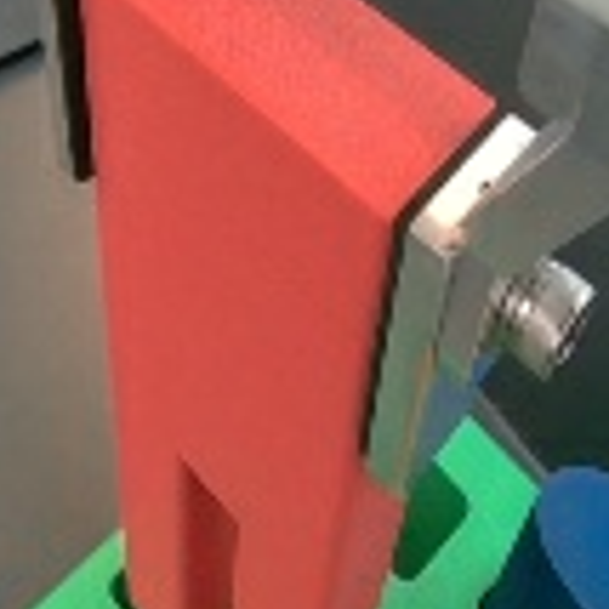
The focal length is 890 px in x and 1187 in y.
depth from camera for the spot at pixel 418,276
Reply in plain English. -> Measured from the camera, the spot at pixel 418,276 is 0.112 metres away.
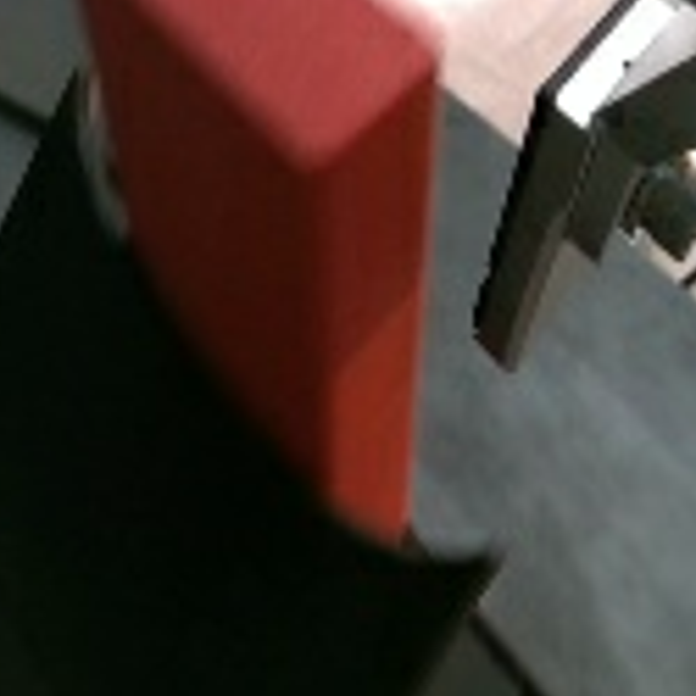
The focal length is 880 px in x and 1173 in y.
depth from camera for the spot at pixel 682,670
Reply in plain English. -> Measured from the camera, the spot at pixel 682,670 is 0.366 metres away.
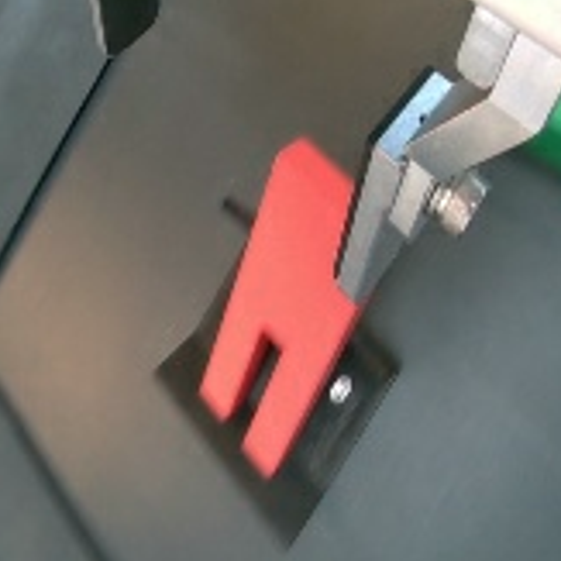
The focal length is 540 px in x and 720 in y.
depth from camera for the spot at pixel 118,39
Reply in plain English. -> Measured from the camera, the spot at pixel 118,39 is 0.149 metres away.
